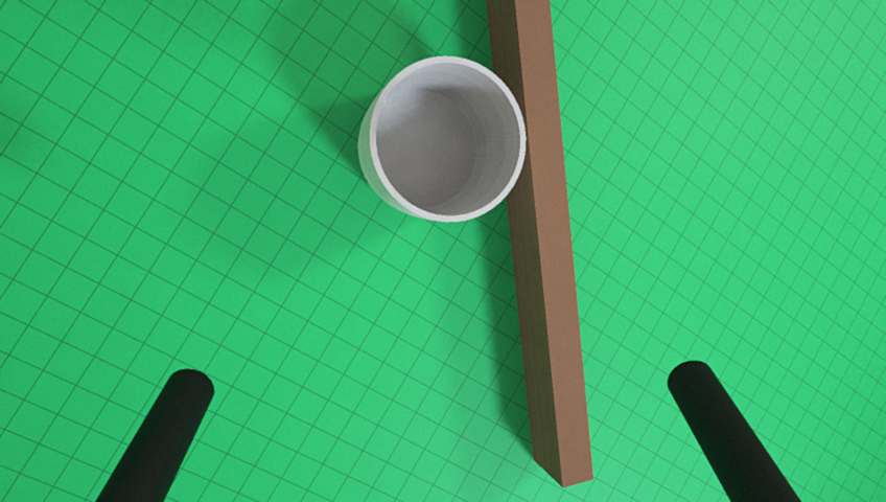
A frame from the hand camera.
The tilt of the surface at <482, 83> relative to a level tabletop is 89 degrees.
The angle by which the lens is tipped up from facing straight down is 17 degrees.
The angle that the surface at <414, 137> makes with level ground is 0 degrees.
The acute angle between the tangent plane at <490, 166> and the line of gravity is 4 degrees.
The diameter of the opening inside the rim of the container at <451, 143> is 41 mm.
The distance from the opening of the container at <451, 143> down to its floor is 32 mm.
